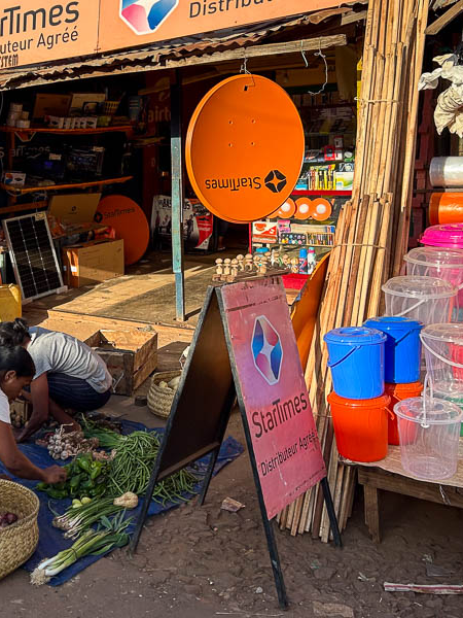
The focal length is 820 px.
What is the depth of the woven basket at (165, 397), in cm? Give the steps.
Endpoints: (171, 370), (156, 416)
Real span: about 36.2 cm
Span in the image = sqrt((171 - 156)^2 + (416 - 370)^2) = 48 px
Distance = focal length * real span / span in the image = 820 * 36.2 / 48 = 618.4 cm
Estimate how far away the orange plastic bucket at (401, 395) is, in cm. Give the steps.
Endpoints: (393, 383), (397, 445)
Real span: about 31.4 cm
Span in the image = sqrt((397 - 393)^2 + (445 - 383)^2) = 62 px
Distance = focal length * real span / span in the image = 820 * 31.4 / 62 = 415.3 cm
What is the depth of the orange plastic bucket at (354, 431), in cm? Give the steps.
Endpoints: (358, 399), (358, 462)
Real span: about 30.9 cm
Span in the image = 462 - 399 = 63 px
Distance = focal length * real span / span in the image = 820 * 30.9 / 63 = 402.2 cm
